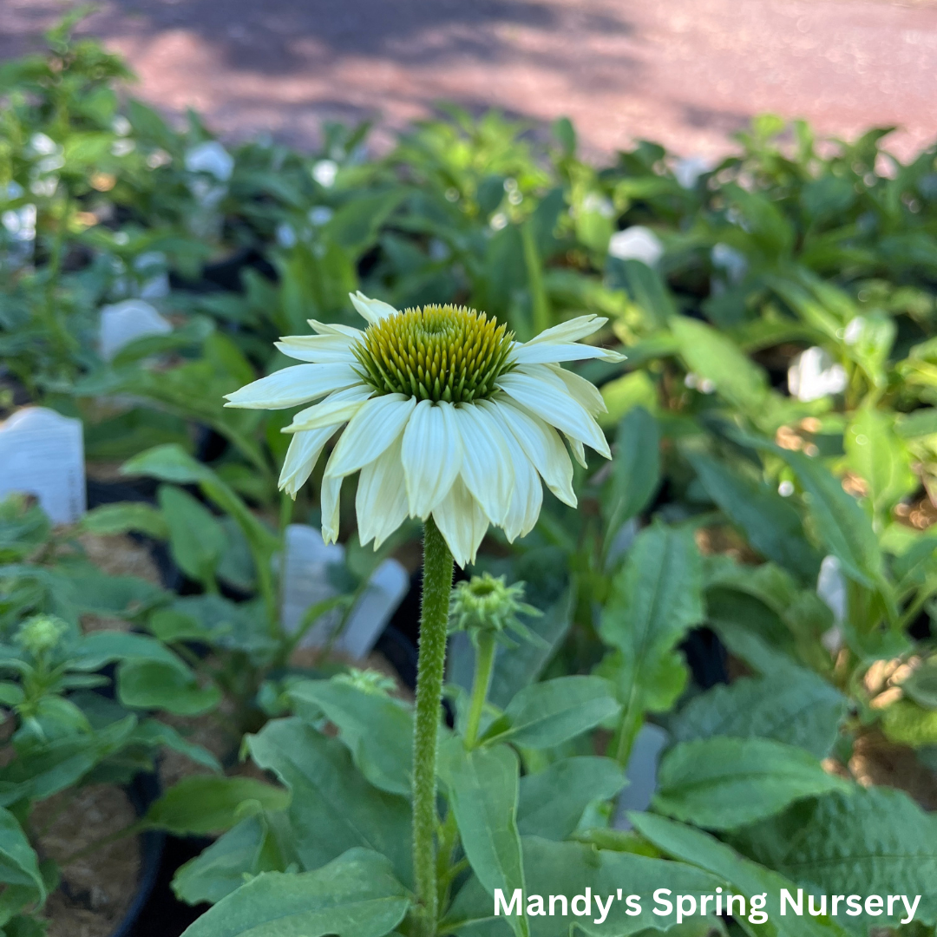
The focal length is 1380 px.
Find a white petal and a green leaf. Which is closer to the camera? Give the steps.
White petal: at (293, 386), depth: about 29.8 cm
Green leaf: at (737, 782), depth: about 39.7 cm
Depths: 29.8 < 39.7
Closer: white petal
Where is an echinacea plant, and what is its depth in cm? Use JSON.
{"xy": [434, 461], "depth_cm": 27.9}
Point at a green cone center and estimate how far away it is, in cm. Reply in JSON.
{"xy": [435, 354], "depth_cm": 29.4}
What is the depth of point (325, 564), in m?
0.506
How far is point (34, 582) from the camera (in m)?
0.403
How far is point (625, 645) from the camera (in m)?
0.441
